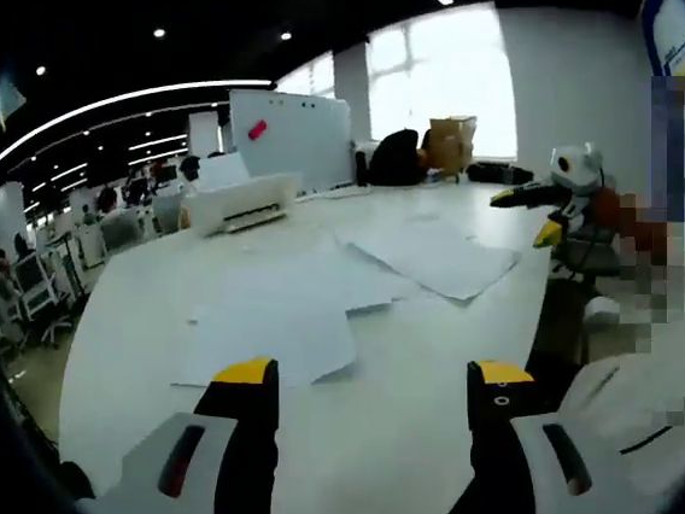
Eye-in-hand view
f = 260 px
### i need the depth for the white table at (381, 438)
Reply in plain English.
The z-distance from the camera to the white table at (381, 438) is 0.149 m.

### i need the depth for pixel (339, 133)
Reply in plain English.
The z-distance from the camera to pixel (339, 133) is 1.544 m.

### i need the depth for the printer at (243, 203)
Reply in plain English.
The z-distance from the camera to the printer at (243, 203) is 0.844 m.

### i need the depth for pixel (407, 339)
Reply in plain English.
The z-distance from the camera to pixel (407, 339) is 0.251 m.

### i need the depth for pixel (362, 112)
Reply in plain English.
The z-distance from the camera to pixel (362, 112) is 2.895 m.

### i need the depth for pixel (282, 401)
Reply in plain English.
The z-distance from the camera to pixel (282, 401) is 0.192 m.

